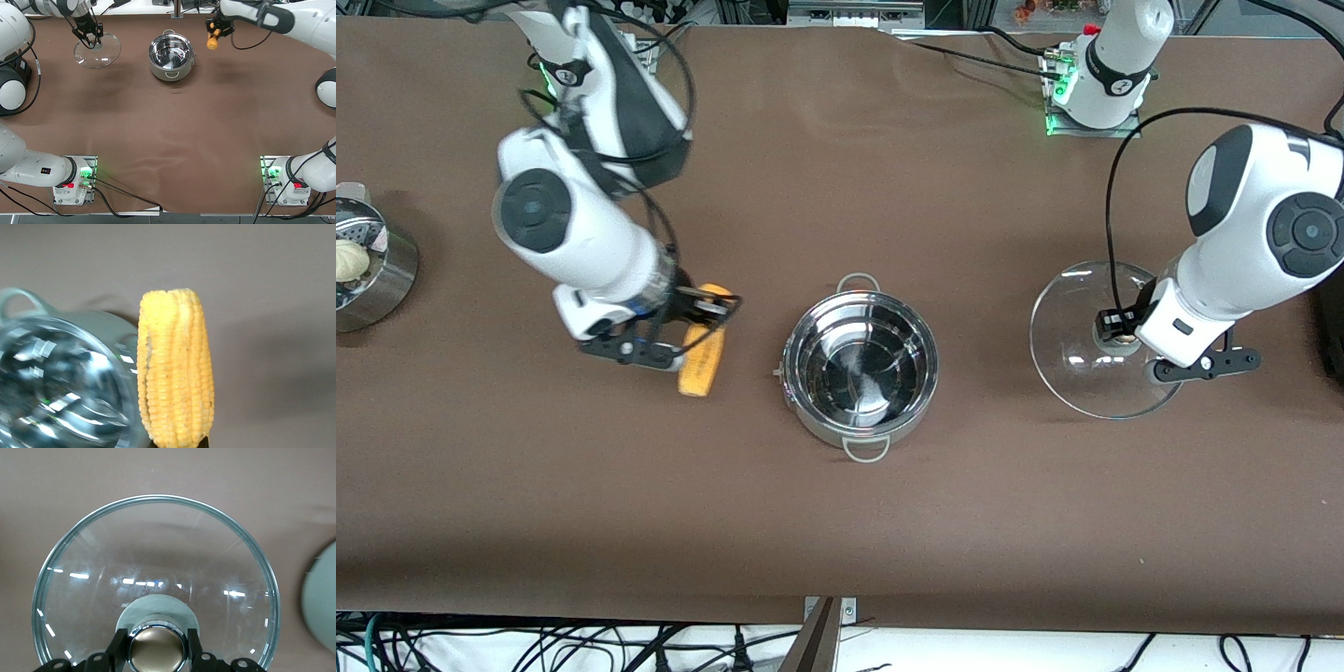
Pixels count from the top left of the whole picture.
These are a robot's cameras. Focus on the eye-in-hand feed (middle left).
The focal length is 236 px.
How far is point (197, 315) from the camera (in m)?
0.14
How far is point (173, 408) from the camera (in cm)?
13.8
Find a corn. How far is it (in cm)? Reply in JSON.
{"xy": [175, 381], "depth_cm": 13.7}
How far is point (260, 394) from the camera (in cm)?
39.1
